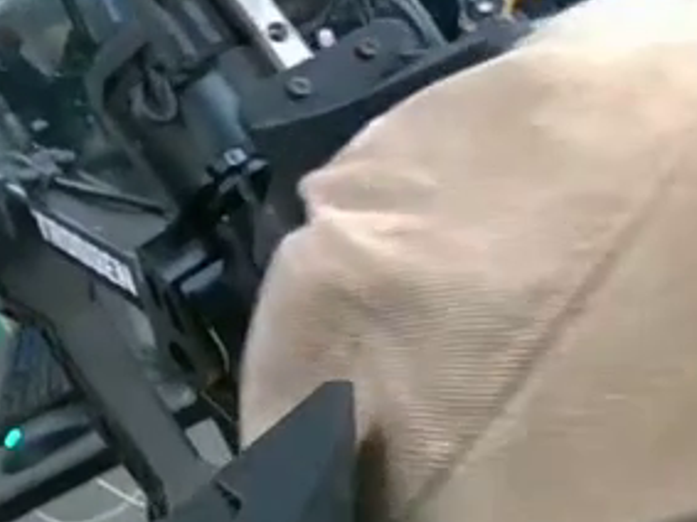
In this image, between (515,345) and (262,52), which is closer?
(515,345)

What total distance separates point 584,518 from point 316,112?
0.454ft

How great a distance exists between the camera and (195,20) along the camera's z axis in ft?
0.776

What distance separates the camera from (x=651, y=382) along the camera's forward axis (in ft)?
0.255

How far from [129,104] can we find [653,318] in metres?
0.221

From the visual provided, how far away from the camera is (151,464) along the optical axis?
0.558 m

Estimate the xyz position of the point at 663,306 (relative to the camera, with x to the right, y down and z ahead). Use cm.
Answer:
(3.3, 0.5, 8.1)

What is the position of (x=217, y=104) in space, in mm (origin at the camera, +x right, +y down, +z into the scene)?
(-38, -46, 236)

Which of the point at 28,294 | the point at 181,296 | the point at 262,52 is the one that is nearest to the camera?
the point at 262,52

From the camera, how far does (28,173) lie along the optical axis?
45.4 cm

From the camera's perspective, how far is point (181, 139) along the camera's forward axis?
0.256 metres

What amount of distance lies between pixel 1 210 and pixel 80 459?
582 millimetres

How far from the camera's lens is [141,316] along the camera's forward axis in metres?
0.363

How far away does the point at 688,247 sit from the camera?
0.082 meters

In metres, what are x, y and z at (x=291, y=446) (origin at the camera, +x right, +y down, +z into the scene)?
(-0.006, 0.019, 0.082)

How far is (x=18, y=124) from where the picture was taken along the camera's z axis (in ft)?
10.975

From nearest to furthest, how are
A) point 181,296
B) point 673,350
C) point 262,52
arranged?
point 673,350 → point 262,52 → point 181,296

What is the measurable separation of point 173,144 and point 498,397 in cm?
19.2

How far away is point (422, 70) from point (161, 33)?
0.093 metres

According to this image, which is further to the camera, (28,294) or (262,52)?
(28,294)

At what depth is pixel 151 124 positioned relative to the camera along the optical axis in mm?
263
